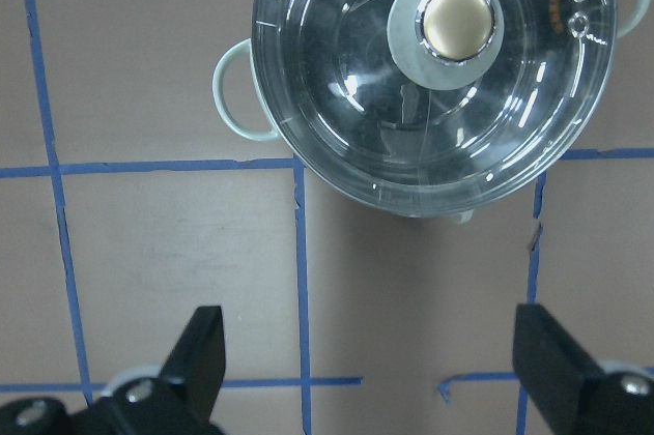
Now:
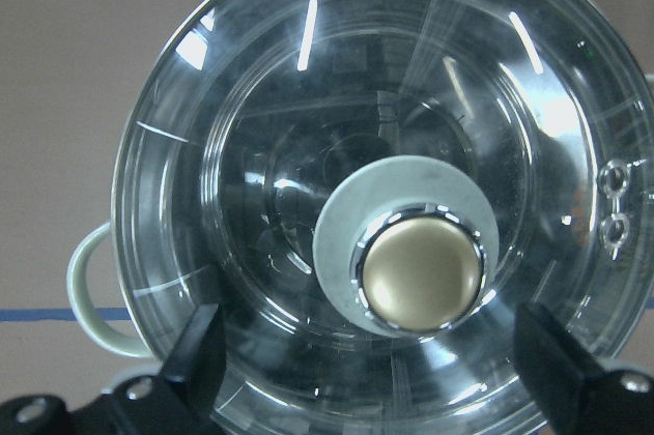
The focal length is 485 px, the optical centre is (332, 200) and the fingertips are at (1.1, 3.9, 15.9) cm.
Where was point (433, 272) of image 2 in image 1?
[466, 19]
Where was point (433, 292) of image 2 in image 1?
[466, 31]
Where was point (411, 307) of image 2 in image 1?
[454, 42]
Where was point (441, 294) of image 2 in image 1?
[470, 31]
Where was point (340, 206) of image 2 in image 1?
[404, 0]
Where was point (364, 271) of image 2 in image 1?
[424, 26]
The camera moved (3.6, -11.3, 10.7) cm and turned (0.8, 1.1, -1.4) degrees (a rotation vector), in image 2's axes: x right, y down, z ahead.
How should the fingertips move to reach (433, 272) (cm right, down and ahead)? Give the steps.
In image 1: (466, 19)
Lens distortion: small
Corrected for the turn = (466, 19) rotated by (-0.8, -1.1, 1.4) degrees = (460, 31)
Parallax in y = 31 - 272 = -241 px
Pixels from centre = 31 - 200 = -169 px
Depth = (focal length * move down - pixels from centre * move ahead) / parallax = (485 * (-11.3) - (-169) * 10.7) / (-241) = (-5480.5 - (-1808.3)) / (-241) = -3672.2 / (-241) = 15.2 cm
Right of the camera = (x - centre x) * depth / focal length = (433 - 332) * 15.2 / 485 = 3.2 cm
Down from the camera = (y - centre y) * depth / focal length = (272 - 200) * 15.2 / 485 = 2.3 cm
Offset = (right, down, depth) - fingertips = (3.2, 2.3, 15.2) - (1.1, 3.9, 15.9) = (2.1, -1.6, -0.7) cm
Between the fingers? maybe
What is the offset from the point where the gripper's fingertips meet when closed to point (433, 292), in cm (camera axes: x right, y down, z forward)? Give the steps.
In image 1: (466, 31)
Lens distortion: small
Corrected for the turn = (466, 31) rotated by (-0.8, -1.1, 1.4) degrees = (459, 43)
Parallax in y = 43 - 292 = -249 px
Pixels from centre = 43 - 200 = -157 px
Depth = (focal length * move down - pixels from centre * move ahead) / parallax = (485 * (-11.3) - (-157) * 10.7) / (-249) = (-5480.5 - (-1679.9)) / (-249) = -3800.6 / (-249) = 15.3 cm
Right of the camera = (x - centre x) * depth / focal length = (433 - 332) * 15.3 / 485 = 3.2 cm
Down from the camera = (y - centre y) * depth / focal length = (292 - 200) * 15.3 / 485 = 2.9 cm
Offset = (right, down, depth) - fingertips = (3.2, 2.9, 15.3) - (1.1, 3.9, 15.9) = (2.1, -1.0, -0.6) cm
Between the fingers? maybe
